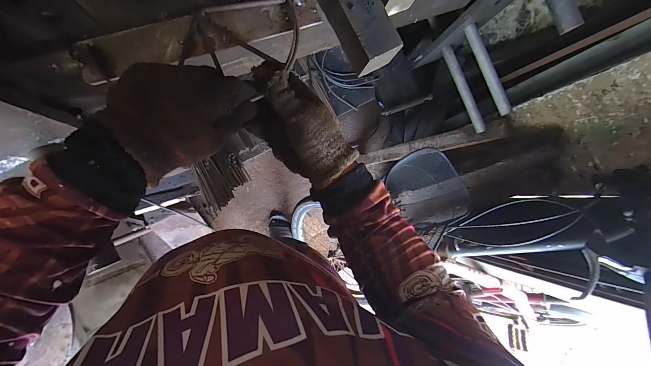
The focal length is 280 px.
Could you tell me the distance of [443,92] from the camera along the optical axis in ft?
3.721

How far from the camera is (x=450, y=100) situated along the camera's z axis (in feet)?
3.744

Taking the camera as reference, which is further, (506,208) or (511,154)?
(511,154)

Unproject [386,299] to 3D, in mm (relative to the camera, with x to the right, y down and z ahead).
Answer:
(70, 135, 329)

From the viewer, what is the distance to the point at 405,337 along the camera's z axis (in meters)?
0.229

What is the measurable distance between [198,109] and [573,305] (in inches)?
59.64

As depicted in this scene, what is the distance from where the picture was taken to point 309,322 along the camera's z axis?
8.69 inches

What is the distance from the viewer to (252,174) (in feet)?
4.218

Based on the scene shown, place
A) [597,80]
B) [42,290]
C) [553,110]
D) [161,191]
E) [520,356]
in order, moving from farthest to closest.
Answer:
[520,356] > [161,191] > [553,110] > [597,80] > [42,290]

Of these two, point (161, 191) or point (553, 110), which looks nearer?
point (553, 110)

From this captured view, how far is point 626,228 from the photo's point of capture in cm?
48.9

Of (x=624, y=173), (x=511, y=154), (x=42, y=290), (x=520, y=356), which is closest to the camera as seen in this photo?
(x=42, y=290)

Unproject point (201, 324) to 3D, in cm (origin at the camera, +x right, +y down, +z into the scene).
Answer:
(-10.1, 11.4, 23.0)

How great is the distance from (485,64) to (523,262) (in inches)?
19.03

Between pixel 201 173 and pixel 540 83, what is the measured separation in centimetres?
100.9

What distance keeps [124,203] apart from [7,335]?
0.380 ft

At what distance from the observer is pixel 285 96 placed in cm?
30.6

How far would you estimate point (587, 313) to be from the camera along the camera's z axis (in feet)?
3.533

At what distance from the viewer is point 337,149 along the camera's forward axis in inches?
12.80

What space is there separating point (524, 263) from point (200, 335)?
74.2cm

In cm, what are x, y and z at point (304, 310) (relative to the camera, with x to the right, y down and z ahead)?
(-1.8, 10.6, 23.5)

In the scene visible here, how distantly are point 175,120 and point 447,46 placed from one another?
741 mm

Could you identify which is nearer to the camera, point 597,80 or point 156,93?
point 156,93
